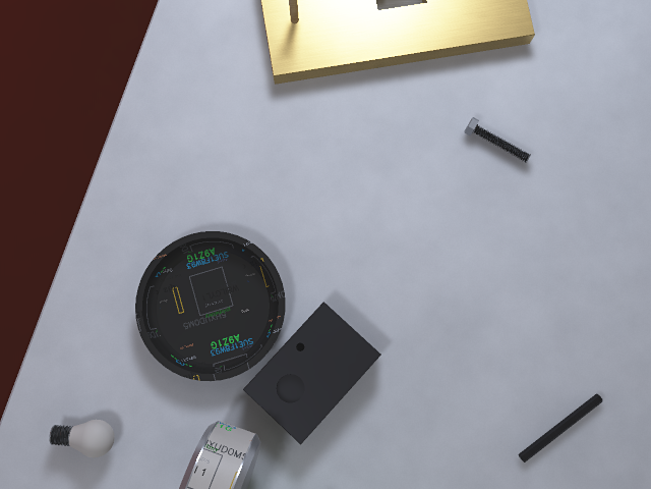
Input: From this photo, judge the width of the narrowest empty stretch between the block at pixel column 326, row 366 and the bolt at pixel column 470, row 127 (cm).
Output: 16.7
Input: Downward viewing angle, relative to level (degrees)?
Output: 80
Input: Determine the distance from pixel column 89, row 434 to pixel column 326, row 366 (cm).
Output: 16.7
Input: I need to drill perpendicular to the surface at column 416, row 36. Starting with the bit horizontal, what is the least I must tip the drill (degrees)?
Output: 90
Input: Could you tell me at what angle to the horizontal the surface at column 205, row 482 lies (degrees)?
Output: 14
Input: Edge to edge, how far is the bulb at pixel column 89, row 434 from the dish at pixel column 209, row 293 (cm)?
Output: 5.5
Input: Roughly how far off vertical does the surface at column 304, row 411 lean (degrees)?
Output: 90
